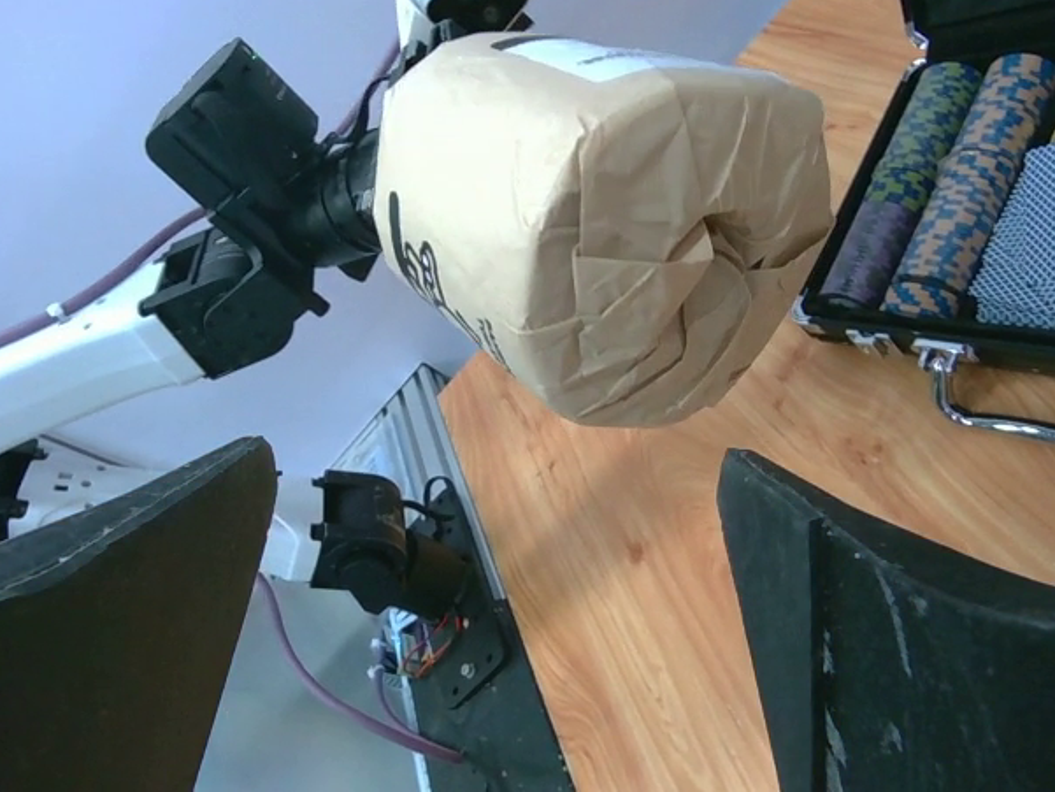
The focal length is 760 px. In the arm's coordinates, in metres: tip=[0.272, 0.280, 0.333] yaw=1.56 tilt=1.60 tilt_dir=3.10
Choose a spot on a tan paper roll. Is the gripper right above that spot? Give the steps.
Tan paper roll: at (601, 202)
Spot straight below the gripper: (1015, 771)
Offset right in the picture ≈ 0.029 m (measured in the arm's xy plane; from this camera angle, the point appears left of the landing spot)
Offset up in the picture ≈ 0.058 m
Picture right, in the arm's axes = (cos(yaw), sin(yaw)) = (cos(1.56), sin(1.56)) = (0.011, 1.000)
Picture up, in the arm's axes = (-sin(yaw), cos(yaw)) = (-1.000, 0.011)
Move = offset right · picture right + offset up · picture up = 0.029 · (0.011, 1.000) + 0.058 · (-1.000, 0.011) = (-0.058, 0.030) m
New position = tip + move = (0.272, 0.280) + (-0.058, 0.030) = (0.214, 0.310) m
Distance to move = √((-0.058)² + 0.030²) = 0.065 m
Lined up (within 0.02 m)? 0.065 ≥ 0.02, so no
